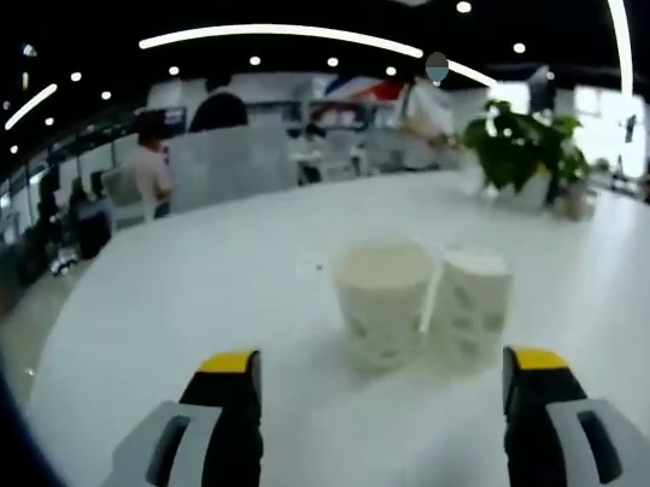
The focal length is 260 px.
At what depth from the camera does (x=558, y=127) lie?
369mm

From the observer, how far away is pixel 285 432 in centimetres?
13.8

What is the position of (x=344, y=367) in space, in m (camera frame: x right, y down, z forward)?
(0.012, 0.099, 0.189)

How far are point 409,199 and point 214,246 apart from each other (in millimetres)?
503

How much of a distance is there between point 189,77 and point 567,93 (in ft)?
23.528

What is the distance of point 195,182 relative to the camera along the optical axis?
0.786 m

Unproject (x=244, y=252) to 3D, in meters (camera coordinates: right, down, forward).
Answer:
(-0.139, 0.015, 0.424)

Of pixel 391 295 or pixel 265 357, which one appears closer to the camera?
pixel 391 295

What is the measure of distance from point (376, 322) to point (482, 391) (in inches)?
3.95

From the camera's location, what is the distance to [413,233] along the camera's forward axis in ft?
1.423

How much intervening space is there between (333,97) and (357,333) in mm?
5572

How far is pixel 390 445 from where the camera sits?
0.392 ft

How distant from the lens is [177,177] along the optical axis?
758 mm

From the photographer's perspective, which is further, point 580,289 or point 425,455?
point 580,289

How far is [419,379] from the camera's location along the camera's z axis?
0.165m

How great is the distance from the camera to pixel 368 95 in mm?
5047

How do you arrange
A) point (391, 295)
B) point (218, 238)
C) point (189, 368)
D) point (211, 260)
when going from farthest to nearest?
point (218, 238), point (211, 260), point (189, 368), point (391, 295)

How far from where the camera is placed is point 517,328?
185 millimetres

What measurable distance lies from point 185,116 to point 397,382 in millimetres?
3022

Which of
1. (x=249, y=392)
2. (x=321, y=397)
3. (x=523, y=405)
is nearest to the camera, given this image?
(x=523, y=405)

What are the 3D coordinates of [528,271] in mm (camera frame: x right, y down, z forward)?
(275, 41, 268)

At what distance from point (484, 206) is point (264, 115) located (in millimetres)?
4743

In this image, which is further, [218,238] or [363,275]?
[218,238]
